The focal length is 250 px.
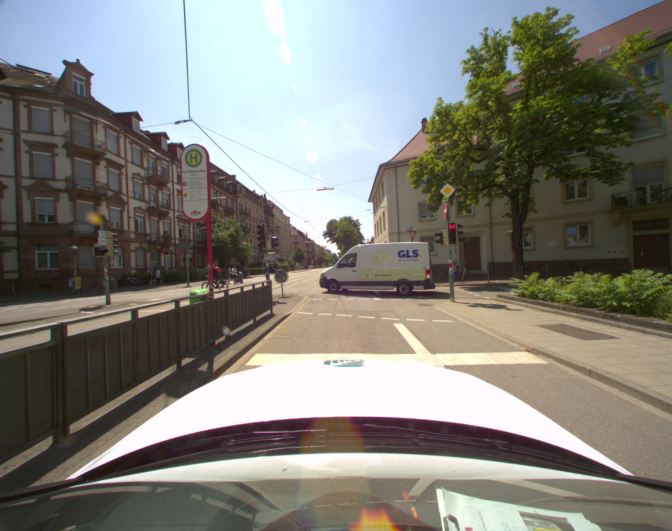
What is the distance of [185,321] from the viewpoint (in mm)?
3681

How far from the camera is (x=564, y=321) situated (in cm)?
590

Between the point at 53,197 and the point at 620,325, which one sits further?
the point at 53,197

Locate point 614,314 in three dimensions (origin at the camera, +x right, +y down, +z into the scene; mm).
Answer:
(5889, 1070, 5414)

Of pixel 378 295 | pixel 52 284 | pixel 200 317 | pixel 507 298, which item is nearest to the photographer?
pixel 200 317

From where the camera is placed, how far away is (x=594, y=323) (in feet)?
18.3

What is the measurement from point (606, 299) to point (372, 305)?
20.3ft

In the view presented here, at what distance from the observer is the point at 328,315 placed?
25.2ft

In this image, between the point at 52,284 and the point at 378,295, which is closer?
the point at 378,295

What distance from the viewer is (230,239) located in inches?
1437

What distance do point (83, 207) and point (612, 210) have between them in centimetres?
3927

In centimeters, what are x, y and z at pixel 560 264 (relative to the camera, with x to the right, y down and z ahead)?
(1521, 4, 1738)

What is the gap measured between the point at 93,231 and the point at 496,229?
3417 cm

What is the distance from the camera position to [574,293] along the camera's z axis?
667 centimetres

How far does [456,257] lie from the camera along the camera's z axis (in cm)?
1882

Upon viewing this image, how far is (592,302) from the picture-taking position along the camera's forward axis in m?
6.22

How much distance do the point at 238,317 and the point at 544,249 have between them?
21.0m

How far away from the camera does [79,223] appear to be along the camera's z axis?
20756 mm

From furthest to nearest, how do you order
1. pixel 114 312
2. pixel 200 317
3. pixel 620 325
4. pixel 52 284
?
pixel 52 284, pixel 620 325, pixel 200 317, pixel 114 312

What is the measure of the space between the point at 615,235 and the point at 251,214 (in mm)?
58334

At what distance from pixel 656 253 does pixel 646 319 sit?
632 inches

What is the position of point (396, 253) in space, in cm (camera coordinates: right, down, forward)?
(267, -47, 1210)

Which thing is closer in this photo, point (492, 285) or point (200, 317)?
point (200, 317)
